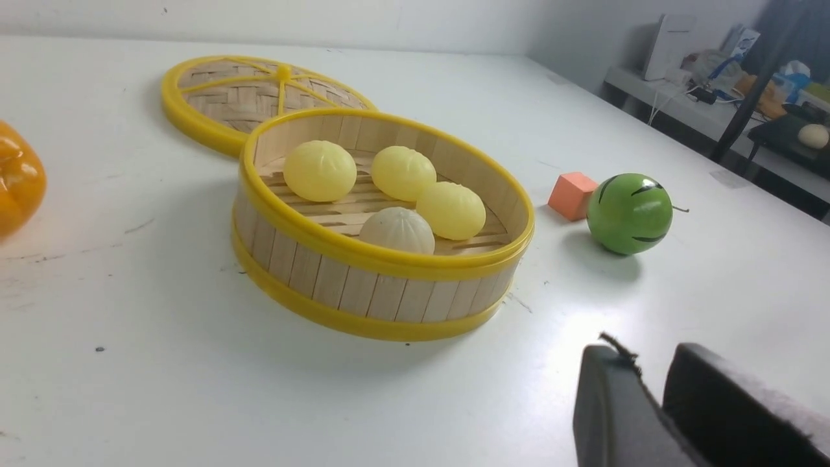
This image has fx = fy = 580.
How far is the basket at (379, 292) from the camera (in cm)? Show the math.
Real span ≈ 19.6 cm
Edge pixels: (238, 186), (516, 265)
Apparent span = sqrt((516 - 238)^2 + (265 - 186)^2) = 289 px
Depth = focal length * real span / apparent span = 580 * 19.6 / 289 = 39.3 cm
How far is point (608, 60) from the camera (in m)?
1.33
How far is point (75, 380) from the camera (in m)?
0.30
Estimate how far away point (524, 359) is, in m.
0.41
